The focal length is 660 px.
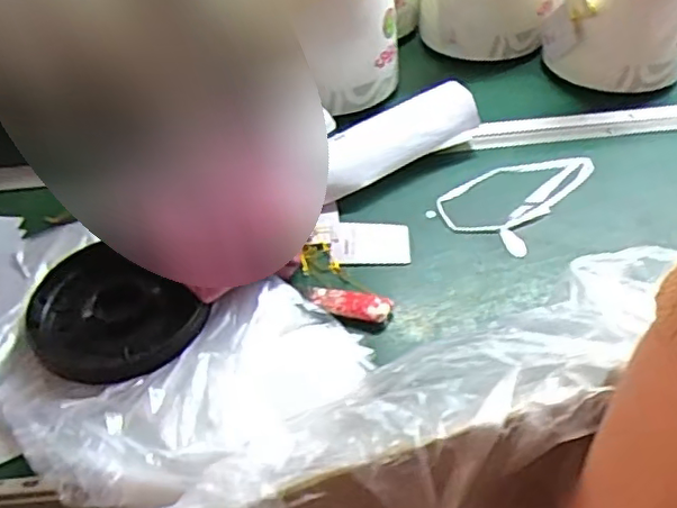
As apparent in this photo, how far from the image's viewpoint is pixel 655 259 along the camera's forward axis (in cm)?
43.5

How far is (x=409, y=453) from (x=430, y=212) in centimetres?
31.7

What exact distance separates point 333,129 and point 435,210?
134mm

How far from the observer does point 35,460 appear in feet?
1.49

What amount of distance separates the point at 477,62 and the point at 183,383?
22.22 inches

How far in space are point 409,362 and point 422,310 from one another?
0.442 ft

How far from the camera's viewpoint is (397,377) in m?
0.41

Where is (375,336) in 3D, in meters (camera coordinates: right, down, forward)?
(0.029, 0.065, 0.521)

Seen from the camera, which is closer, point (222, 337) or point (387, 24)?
point (222, 337)

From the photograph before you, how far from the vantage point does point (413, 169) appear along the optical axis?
2.170 feet

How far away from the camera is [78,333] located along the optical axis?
0.52 metres

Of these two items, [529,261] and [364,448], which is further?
[529,261]

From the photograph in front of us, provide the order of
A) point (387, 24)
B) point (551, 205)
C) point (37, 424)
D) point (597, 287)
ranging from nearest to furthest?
1. point (597, 287)
2. point (37, 424)
3. point (551, 205)
4. point (387, 24)

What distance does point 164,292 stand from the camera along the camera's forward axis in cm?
53.4

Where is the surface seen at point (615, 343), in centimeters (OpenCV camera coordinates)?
(16.3, 5.3, 39.1)

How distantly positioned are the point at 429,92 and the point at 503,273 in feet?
0.74

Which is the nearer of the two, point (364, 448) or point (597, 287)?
point (364, 448)

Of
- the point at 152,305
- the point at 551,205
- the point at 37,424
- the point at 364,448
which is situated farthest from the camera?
the point at 551,205

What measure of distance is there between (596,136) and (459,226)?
0.21m

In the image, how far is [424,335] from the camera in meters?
0.52

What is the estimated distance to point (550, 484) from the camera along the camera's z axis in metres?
0.41

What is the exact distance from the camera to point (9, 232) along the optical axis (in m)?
0.65

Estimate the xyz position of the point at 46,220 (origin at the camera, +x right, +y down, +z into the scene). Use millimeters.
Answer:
(-283, -32, 644)
